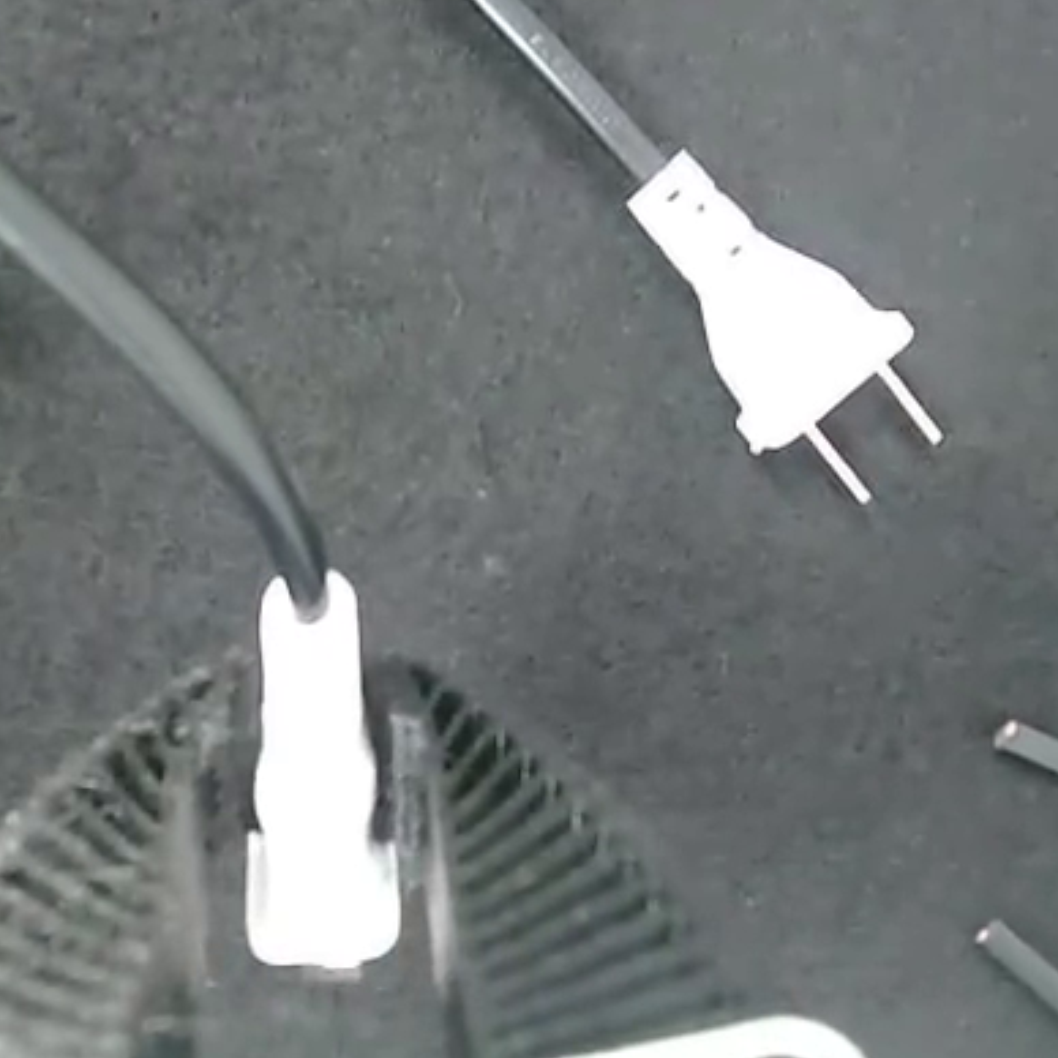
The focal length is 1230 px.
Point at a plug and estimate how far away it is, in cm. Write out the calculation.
Location: (312, 811)
Endpoints: (323, 612), (323, 966)
Span in the image = 966 - 612 = 354 px
Physical span ≈ 3.3 cm
Distance = focal length × physical span / span in the image = 1230 × 3.3 / 354 = 11.5 cm
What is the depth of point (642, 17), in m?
0.169
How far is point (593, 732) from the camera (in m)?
0.172
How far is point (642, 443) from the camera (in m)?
0.171
